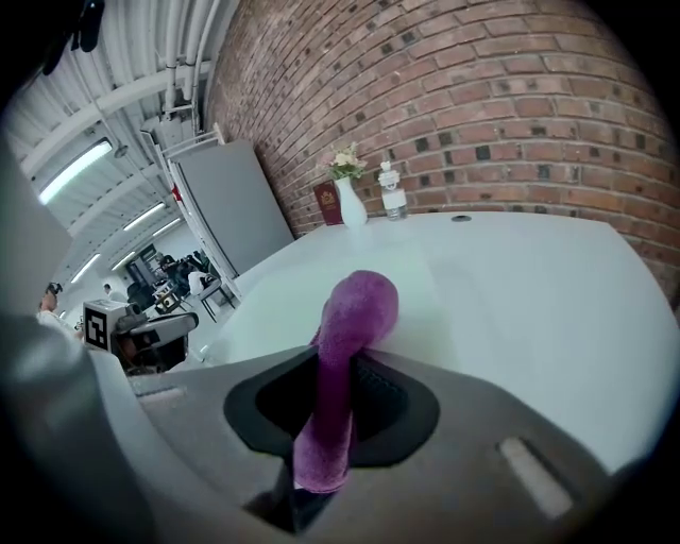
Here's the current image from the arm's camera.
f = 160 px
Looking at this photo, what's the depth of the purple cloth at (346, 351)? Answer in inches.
3.5
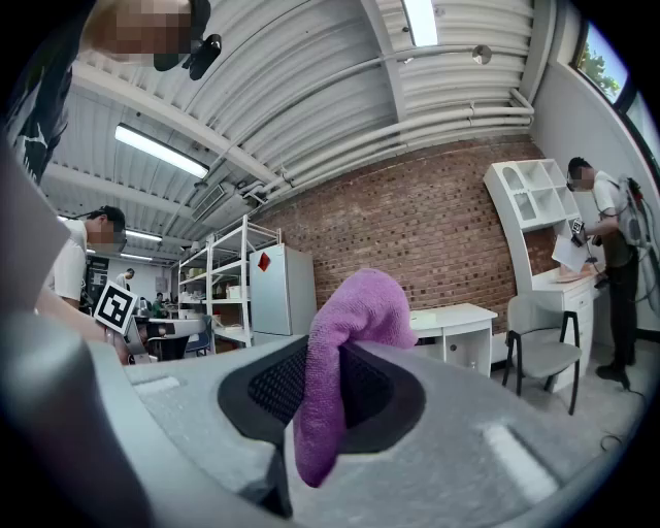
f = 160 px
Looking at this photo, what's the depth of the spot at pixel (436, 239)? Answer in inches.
53.3
